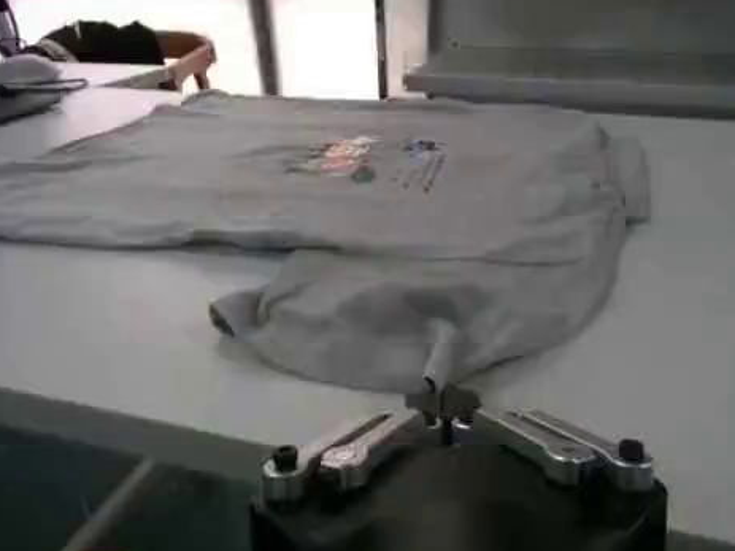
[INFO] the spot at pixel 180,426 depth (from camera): 22.9 cm
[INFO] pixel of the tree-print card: no tree-print card visible
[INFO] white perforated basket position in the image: not in frame
